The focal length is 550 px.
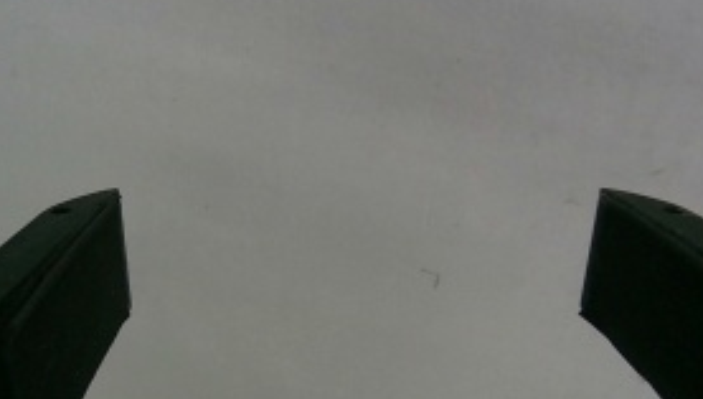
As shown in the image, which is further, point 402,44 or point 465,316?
point 465,316

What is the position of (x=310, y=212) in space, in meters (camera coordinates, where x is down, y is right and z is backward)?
(0.005, -0.015, -0.201)

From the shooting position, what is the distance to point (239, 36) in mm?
188

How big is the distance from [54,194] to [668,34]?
0.223 metres

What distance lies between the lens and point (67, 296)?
0.074 meters

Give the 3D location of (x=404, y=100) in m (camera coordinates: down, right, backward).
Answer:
(-0.034, 0.018, -0.189)

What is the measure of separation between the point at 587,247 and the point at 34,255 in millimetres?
175

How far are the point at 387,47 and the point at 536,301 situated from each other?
0.339ft

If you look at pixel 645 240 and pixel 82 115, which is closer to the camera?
pixel 645 240

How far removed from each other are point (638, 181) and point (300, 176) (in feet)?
0.370

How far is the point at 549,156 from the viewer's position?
0.190 meters

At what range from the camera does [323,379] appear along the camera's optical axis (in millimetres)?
217

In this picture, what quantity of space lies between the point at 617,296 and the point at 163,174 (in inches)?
6.27

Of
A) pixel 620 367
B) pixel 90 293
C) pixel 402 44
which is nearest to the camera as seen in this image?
pixel 90 293

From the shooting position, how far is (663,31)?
0.584 ft

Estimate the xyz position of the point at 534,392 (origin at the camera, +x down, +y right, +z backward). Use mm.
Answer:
(71, 67, -210)

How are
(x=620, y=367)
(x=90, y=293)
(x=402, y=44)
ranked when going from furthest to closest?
(x=620, y=367) > (x=402, y=44) > (x=90, y=293)

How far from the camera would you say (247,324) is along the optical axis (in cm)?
21.4

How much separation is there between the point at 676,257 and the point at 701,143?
0.414ft

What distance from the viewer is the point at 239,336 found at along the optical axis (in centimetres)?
21.6

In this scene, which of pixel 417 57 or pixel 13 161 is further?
pixel 13 161

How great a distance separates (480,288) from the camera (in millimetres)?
203

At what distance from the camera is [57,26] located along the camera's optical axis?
0.630 feet
